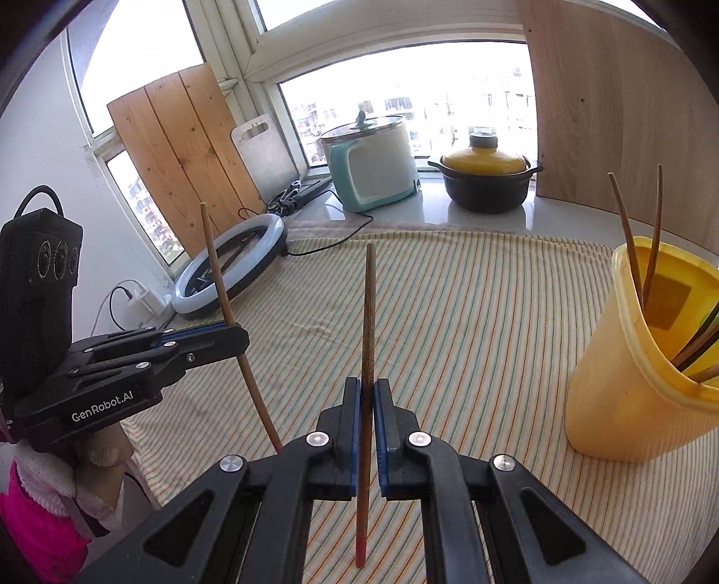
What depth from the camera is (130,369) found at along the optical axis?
0.086 meters

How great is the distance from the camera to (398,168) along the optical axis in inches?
17.48

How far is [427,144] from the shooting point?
0.547 m

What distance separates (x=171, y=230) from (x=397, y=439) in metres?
0.580

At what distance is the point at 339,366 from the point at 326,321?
6.6cm

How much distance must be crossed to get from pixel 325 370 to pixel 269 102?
694 mm

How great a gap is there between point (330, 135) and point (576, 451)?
0.549m

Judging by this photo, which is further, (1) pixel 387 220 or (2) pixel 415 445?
(1) pixel 387 220

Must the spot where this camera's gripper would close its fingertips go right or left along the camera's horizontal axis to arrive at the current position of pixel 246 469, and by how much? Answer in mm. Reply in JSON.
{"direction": "left", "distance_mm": 33}

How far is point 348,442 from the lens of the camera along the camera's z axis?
0.079 m

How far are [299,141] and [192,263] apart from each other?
0.450 metres

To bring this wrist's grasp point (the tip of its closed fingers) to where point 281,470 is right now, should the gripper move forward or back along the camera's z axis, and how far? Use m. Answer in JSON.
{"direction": "back", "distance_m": 0.066}

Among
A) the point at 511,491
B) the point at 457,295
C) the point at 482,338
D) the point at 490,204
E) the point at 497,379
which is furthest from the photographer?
the point at 490,204

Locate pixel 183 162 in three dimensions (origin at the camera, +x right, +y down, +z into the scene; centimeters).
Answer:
(-37.0, -31.0, 42.2)

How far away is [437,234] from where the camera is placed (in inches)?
14.76

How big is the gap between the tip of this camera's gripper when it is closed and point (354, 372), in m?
0.139

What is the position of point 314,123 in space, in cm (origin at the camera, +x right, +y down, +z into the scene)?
(-12.6, -50.4, 60.7)

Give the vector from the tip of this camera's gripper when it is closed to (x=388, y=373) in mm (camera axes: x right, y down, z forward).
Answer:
(24, 22, 127)

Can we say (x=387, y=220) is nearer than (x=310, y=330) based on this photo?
No

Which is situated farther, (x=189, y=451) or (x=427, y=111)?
(x=427, y=111)

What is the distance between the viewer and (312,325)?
0.322 meters

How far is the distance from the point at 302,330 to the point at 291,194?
0.464m

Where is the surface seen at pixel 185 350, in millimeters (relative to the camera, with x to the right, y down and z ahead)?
(-93, 20, 123)

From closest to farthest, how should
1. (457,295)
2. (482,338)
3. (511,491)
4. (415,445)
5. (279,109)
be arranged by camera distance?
(511,491)
(415,445)
(482,338)
(457,295)
(279,109)

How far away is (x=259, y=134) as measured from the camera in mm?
561

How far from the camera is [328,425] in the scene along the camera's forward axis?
0.289 ft

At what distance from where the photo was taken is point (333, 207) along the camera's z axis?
1.770 feet
